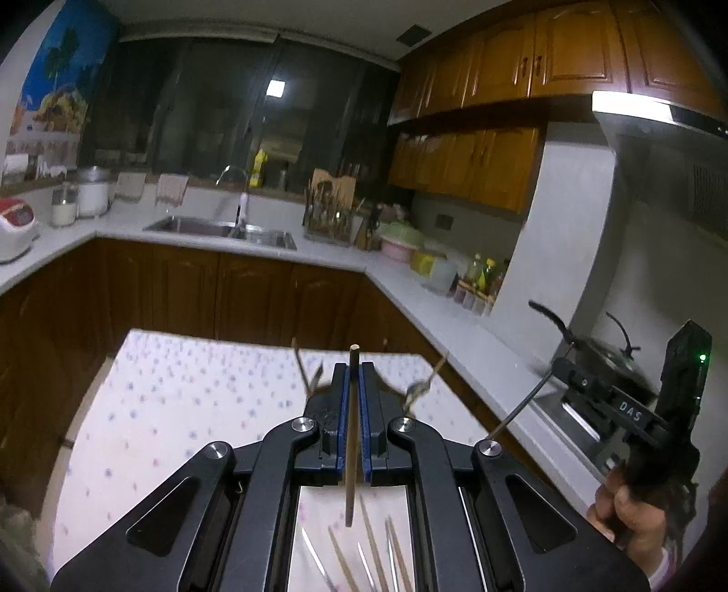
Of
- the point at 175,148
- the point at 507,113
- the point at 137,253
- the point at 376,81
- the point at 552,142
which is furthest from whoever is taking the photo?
the point at 376,81

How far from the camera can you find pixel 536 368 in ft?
2.499

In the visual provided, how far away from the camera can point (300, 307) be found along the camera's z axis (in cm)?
140.7

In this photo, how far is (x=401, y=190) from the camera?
2.045 m

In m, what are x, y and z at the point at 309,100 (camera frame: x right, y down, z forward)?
(-0.291, -1.392, 1.602)

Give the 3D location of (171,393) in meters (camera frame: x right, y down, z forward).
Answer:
(-0.325, 0.170, 0.414)

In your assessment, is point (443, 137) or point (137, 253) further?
point (443, 137)

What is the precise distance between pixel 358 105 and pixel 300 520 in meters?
2.221

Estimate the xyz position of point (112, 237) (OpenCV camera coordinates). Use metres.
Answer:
(-1.132, -0.296, 0.954)

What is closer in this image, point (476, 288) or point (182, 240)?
point (182, 240)

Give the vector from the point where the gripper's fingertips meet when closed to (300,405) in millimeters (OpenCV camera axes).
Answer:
(-96, 166, 373)

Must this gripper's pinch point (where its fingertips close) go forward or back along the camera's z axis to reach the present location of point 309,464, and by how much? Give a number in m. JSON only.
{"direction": "back", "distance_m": 0.065}

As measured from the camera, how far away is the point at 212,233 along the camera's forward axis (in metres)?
1.392

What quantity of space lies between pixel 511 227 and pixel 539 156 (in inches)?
18.33

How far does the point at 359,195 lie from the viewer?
1951 millimetres

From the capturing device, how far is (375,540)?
274 mm

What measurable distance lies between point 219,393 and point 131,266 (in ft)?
3.456

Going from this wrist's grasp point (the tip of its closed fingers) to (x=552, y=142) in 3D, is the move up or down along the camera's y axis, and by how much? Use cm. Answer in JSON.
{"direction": "up", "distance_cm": 62.1}

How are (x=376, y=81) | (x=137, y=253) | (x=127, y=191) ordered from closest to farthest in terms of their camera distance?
(x=137, y=253)
(x=127, y=191)
(x=376, y=81)

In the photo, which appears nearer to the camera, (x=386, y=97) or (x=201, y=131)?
(x=201, y=131)

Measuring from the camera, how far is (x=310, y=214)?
158.0cm

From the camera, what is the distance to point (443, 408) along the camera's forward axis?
584 millimetres

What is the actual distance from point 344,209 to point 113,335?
154.5 cm

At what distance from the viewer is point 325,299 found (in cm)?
143.3

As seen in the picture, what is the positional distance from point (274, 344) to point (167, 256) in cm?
72.0

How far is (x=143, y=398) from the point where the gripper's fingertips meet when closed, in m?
0.457

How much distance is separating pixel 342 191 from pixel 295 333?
87.3 cm
